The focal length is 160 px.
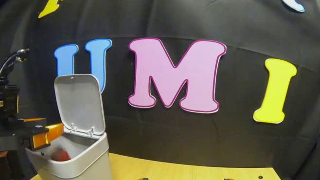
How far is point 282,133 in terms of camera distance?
1.634 ft

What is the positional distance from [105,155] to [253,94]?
550 millimetres

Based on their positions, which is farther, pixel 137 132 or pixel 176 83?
pixel 137 132

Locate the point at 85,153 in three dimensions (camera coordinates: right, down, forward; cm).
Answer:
(-16.9, 14.5, 28.7)

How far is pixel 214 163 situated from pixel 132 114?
44.9 cm

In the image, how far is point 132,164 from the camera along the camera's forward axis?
639 millimetres

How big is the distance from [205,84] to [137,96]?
25.9 centimetres

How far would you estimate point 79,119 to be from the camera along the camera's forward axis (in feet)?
1.340

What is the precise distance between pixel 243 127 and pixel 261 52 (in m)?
0.343

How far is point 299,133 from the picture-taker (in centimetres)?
47.6

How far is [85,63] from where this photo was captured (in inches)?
23.64

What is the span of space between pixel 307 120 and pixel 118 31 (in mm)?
934

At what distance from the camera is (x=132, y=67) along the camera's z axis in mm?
575

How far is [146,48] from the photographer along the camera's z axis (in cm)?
55.0

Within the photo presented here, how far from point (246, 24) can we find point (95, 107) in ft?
1.953

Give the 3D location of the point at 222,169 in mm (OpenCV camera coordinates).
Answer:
(289, 413, 594)

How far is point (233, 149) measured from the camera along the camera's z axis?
568 mm

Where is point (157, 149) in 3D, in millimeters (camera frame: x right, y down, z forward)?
(-15, 298, 645)

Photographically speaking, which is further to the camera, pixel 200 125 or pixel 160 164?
pixel 160 164

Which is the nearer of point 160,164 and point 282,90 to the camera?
point 282,90

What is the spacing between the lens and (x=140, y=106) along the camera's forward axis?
601 mm
